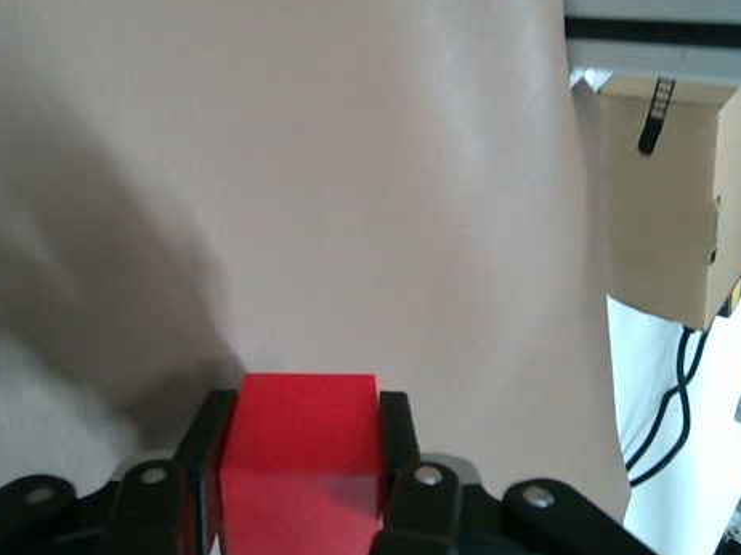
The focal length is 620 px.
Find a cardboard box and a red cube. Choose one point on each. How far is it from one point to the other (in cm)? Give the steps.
Cardboard box: pixel (664, 190), depth ≈ 35.8 cm
Red cube: pixel (299, 454), depth ≈ 13.2 cm
Offset in the image plane ≈ 20.5 cm
Depth offset = 35.8 − 13.2 = 22.6 cm
Distance = √(offset in the image plane² + depth offset²) = √(20.5² + 22.6²) = 30.5 cm
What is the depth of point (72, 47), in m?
0.143
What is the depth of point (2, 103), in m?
0.136
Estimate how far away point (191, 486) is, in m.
0.120
